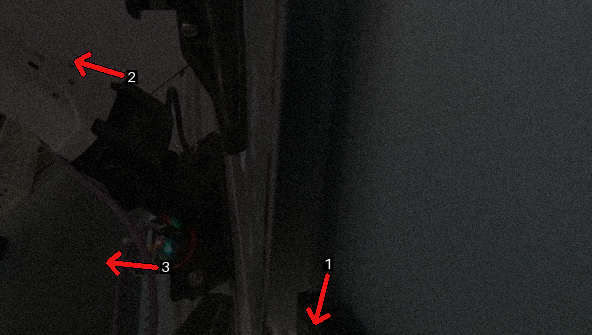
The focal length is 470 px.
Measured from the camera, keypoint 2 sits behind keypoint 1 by 594 millimetres.
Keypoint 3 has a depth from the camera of 533 millimetres.
